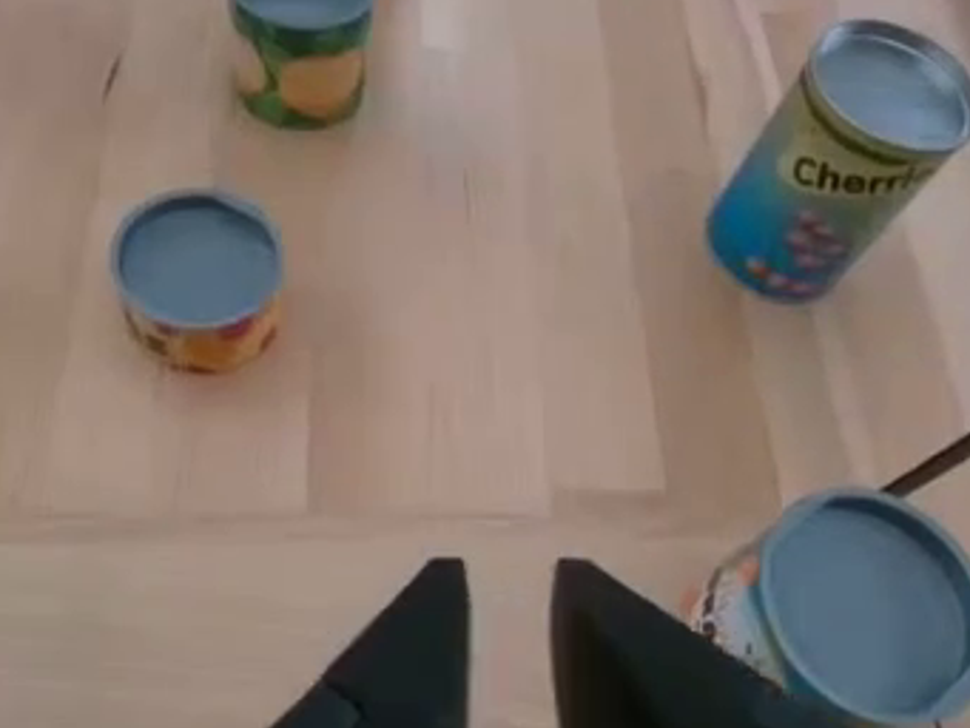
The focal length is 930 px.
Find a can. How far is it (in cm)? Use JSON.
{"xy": [877, 115], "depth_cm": 33.7}
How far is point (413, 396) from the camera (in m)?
0.367
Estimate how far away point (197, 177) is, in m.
0.401
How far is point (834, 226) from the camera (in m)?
0.369
